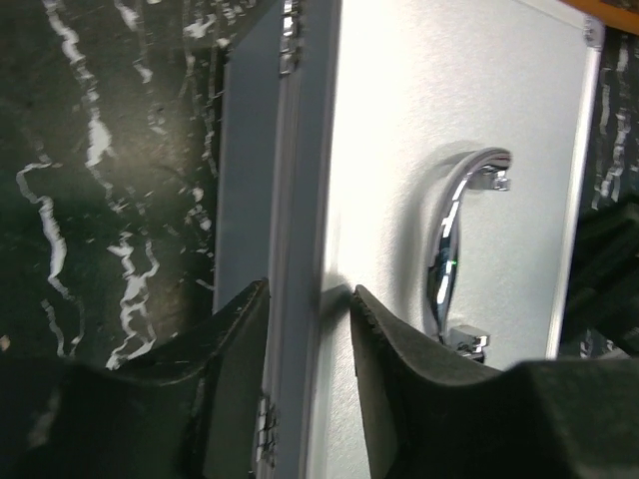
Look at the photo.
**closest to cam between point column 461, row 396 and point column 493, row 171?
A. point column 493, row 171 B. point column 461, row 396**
B.

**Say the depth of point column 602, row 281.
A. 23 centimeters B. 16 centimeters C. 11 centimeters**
A.

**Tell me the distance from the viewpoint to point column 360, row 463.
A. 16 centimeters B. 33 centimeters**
A.

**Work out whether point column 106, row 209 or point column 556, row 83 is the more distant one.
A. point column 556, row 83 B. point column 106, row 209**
B.

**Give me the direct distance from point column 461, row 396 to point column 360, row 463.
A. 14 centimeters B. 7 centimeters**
A.

